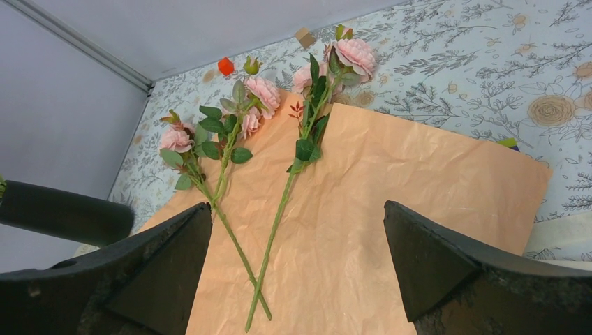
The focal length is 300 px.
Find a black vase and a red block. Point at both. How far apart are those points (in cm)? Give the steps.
Black vase: pixel (62, 214), depth ≈ 54.2 cm
Red block: pixel (225, 64), depth ≈ 65.9 cm
Offset across the image ≈ 41.1 cm
Depth offset = 65.9 - 54.2 = 11.7 cm
Distance = √(offset across the image² + depth offset²) = √(41.1² + 11.7²) = 42.7 cm
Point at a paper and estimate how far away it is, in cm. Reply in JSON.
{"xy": [473, 185], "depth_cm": 30.1}
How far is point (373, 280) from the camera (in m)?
0.333
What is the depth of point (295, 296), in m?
0.383
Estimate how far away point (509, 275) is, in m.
0.060
